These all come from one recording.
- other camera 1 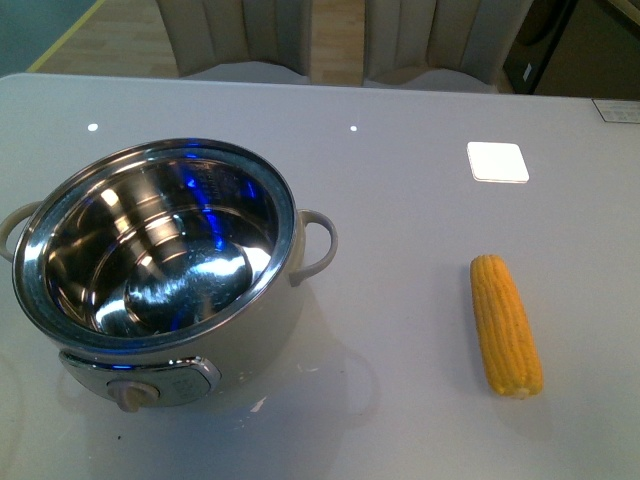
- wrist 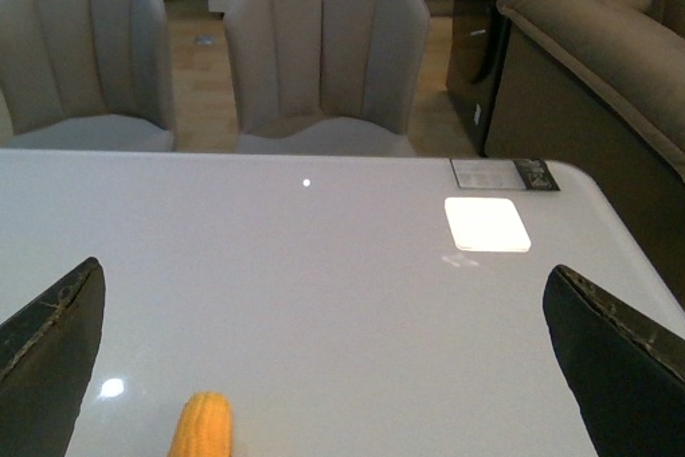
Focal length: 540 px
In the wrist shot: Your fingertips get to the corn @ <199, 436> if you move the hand 0.06 meters left, 0.28 meters down and 0.15 meters forward.
